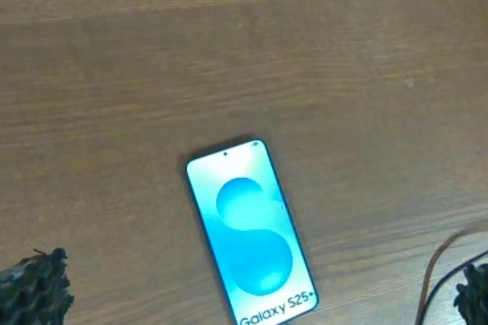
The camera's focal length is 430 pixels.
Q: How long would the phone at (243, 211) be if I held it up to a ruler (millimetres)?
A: ~157 millimetres
